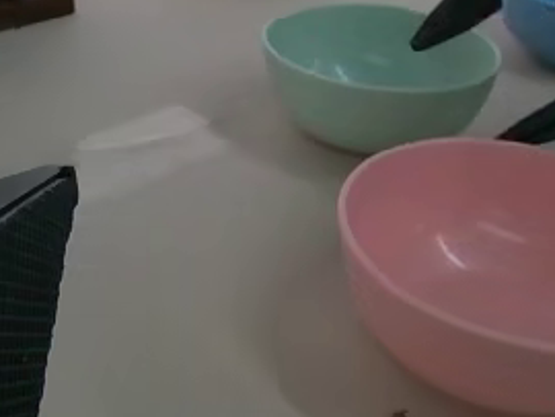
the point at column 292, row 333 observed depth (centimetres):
31.4
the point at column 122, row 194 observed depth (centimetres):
39.8
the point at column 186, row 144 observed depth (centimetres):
44.5
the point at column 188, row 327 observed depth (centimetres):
31.5
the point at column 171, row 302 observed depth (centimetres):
32.6
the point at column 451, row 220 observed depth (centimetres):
35.7
